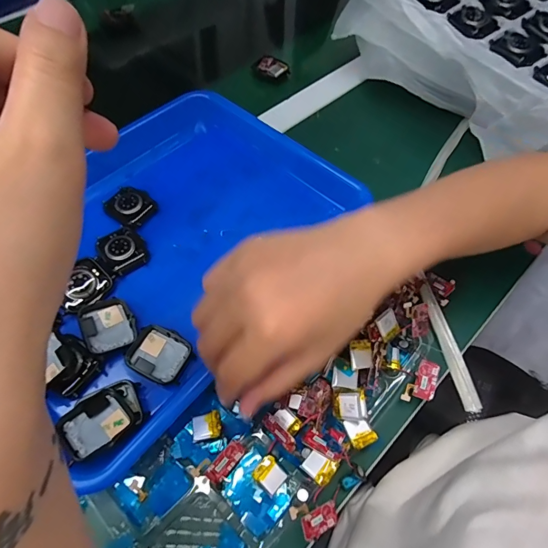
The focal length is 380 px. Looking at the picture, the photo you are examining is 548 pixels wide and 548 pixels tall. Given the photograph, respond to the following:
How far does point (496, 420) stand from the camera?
0.376 metres

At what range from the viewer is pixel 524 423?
1.205ft

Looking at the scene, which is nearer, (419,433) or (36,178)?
(36,178)

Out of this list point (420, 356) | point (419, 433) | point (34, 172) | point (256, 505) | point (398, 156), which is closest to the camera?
point (34, 172)

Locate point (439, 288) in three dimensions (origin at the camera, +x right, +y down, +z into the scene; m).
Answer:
(0.148, 0.013, 0.342)

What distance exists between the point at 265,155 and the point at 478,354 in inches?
12.91

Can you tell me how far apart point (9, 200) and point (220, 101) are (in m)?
0.372

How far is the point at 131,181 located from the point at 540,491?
0.403 metres

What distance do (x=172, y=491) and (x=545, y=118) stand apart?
0.436 meters

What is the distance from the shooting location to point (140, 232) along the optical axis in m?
0.344

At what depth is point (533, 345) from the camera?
64.4 centimetres

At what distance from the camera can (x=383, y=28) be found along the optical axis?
16.99 inches

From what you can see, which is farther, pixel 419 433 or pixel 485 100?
pixel 419 433

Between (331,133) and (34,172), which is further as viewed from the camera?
(331,133)

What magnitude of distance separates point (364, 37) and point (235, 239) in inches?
11.79

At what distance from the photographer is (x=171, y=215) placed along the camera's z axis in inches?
14.74

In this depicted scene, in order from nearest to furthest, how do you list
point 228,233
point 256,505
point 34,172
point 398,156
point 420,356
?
point 34,172 < point 256,505 < point 420,356 < point 228,233 < point 398,156

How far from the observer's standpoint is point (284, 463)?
0.270 m

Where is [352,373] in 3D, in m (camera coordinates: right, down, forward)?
(0.057, 0.072, 0.276)

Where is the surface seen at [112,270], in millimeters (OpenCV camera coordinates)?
(-135, -3, 319)

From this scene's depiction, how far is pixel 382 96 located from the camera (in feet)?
1.618

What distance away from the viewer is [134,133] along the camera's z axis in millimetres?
404

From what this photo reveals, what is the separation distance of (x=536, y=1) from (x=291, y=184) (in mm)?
314
